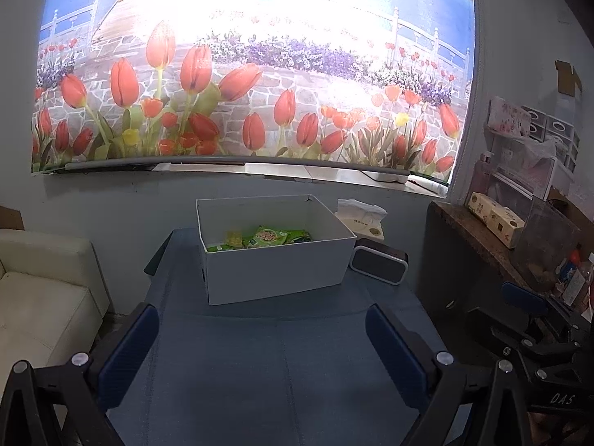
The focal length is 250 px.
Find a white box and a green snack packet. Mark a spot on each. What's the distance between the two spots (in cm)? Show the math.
White box: pixel (287, 268), depth ≈ 44.2 cm
Green snack packet: pixel (267, 237), depth ≈ 57.3 cm
Difference across the image ≈ 6.3 cm
Depth difference = 57.3 - 44.2 = 13.1 cm
Distance = √(difference across the image² + depth difference²) = √(6.3² + 13.1²) = 14.5 cm
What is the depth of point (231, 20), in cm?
45.1
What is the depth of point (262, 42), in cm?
49.2
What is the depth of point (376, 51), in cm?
51.4
